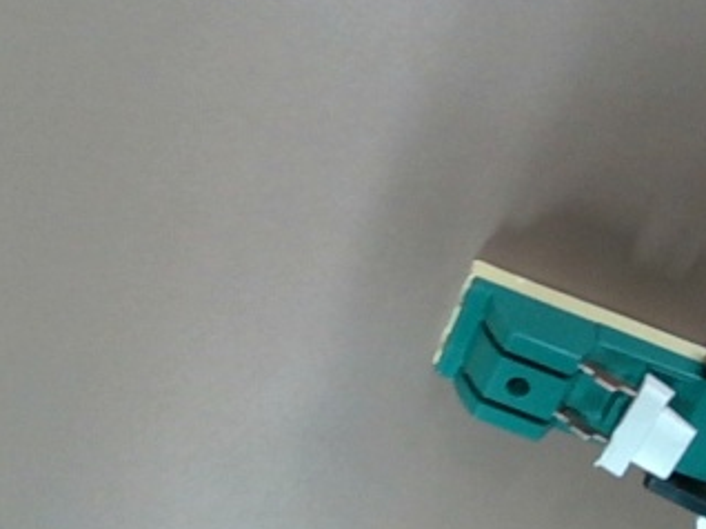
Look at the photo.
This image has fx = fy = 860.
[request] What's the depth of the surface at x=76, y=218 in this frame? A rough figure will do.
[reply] roughly 38 cm
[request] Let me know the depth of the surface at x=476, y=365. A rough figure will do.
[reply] roughly 32 cm
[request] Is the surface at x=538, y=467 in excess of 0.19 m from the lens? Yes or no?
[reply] yes
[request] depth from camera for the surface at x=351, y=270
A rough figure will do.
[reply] roughly 36 cm
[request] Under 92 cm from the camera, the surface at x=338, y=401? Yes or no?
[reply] yes
